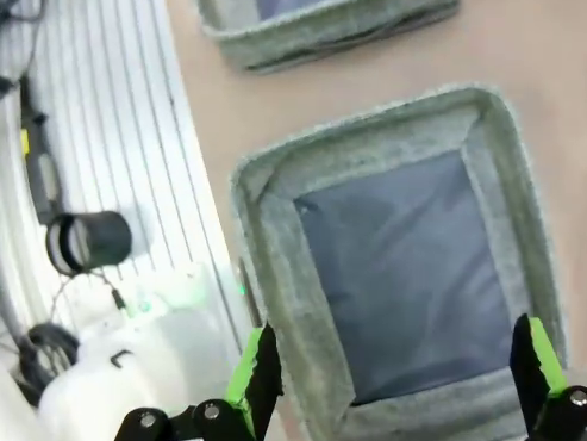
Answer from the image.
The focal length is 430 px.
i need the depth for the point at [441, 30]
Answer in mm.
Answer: 352 mm
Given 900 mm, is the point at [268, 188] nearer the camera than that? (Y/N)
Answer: Y
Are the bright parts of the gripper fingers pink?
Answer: Green
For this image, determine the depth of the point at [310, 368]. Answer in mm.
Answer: 378 mm
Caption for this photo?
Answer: Gripper above an empty fabric basket
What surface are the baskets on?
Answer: They are on a plain, light brown surface.
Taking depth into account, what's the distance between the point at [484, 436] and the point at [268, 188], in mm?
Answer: 295 mm
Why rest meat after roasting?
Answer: Resting lets the juices settle, so the meat stays moist when it's cut.
